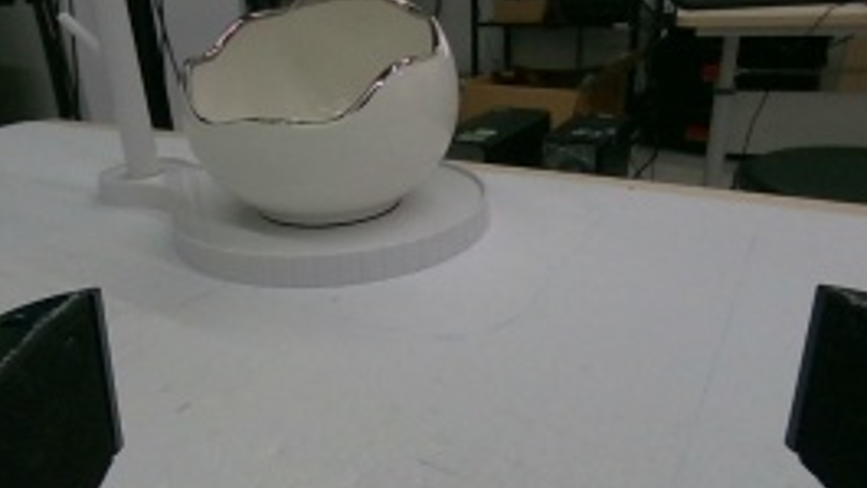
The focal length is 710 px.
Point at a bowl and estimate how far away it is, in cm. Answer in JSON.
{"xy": [322, 90], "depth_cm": 38.8}
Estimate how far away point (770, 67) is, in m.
1.81
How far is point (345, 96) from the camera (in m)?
0.39
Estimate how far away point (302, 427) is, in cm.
22.2
